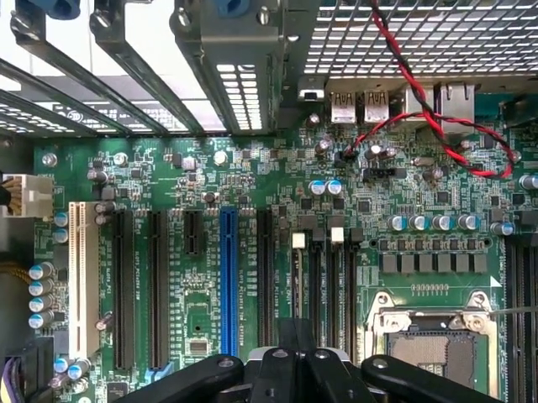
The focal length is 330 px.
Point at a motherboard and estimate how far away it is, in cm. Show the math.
Position in the image: (181, 243)
Edge pixels: (35, 251), (505, 247)
Size in the image = √((505 − 35)² + (251 − 247)²) = 470 px
True size ≈ 27.6 cm
Depth = focal length × true size ÷ size in the image = 330 × 27.6 ÷ 470 = 19.4 cm
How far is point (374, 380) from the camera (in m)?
0.089
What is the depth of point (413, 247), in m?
0.191
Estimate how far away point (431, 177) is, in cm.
18.5
